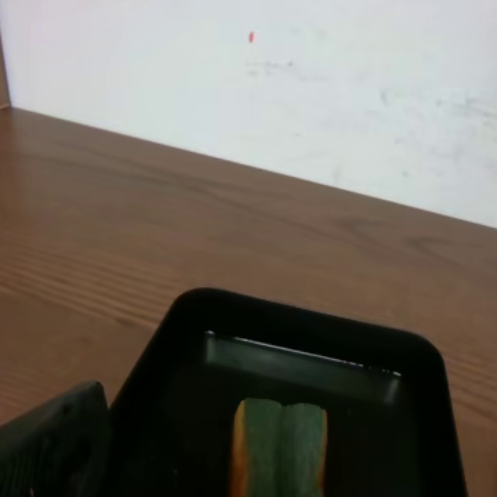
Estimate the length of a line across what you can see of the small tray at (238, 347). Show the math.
Real size ≈ 20.0 cm
Edge pixels: (121, 391), (448, 393)
Size in the image = √((448 - 121)² + (393 - 391)²) = 327 px
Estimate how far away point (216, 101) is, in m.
0.60
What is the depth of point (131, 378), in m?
0.25
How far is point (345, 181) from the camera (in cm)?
61.4
